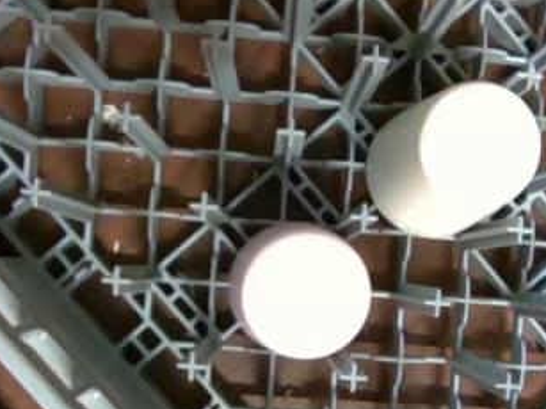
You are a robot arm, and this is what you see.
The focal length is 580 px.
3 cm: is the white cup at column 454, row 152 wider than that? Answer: yes
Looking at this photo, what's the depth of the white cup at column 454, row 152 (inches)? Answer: 10.1 in
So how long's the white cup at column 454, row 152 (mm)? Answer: 90 mm
